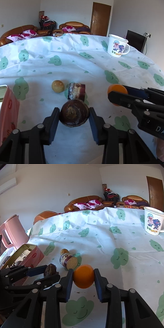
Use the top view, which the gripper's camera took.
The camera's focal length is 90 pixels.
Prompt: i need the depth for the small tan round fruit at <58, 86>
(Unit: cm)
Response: Approx. 16.5 centimeters.

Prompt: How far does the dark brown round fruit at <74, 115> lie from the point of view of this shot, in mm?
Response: Approx. 103 millimeters.

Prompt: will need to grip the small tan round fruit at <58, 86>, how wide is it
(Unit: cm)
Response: Approx. 2.7 centimeters.

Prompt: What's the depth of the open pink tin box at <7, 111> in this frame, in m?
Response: Approx. 0.100 meters.

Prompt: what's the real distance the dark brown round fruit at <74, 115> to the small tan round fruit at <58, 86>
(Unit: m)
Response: Approx. 0.079 meters.

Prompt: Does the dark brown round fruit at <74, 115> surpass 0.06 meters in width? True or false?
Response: False.

